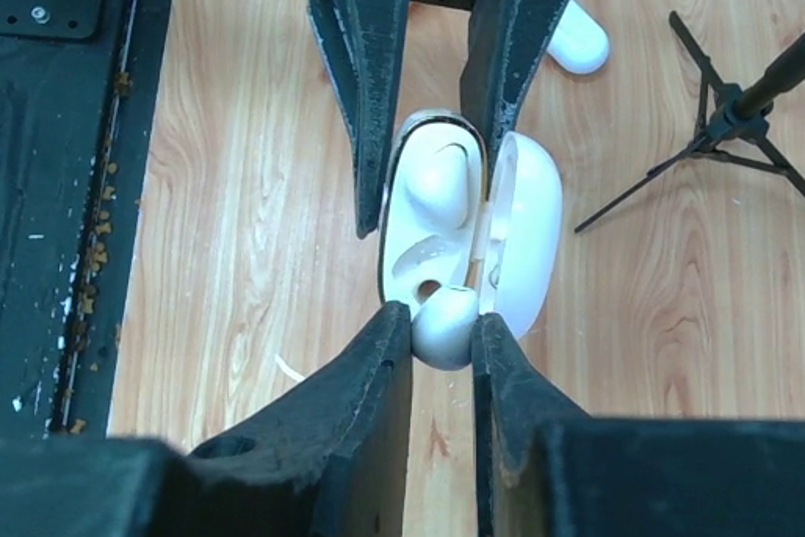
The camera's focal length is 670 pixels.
Estimate the distance between the camera and the earbud located at [436, 177]. (Unit: centimetres) Leave out the unit. Answer: 15.0
width of the earbud located at [436, 177], in centimetres? Leave out the unit. Answer: 1.4
How far away does the charging case located at [469, 227] sit from the point where this was shot, in centimetres? Leave out the unit. Answer: 15.6
What's the grasp width for the charging case located at [469, 227], in centimetres? Leave out the unit. Answer: 4.1
